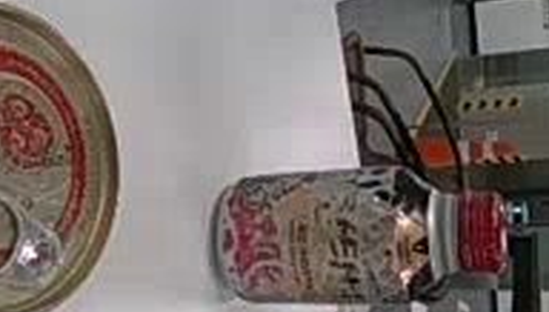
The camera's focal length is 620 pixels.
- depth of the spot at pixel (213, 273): 0.297 metres
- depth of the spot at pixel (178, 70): 0.283 metres
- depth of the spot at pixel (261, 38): 0.372 metres
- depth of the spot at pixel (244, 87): 0.344 metres
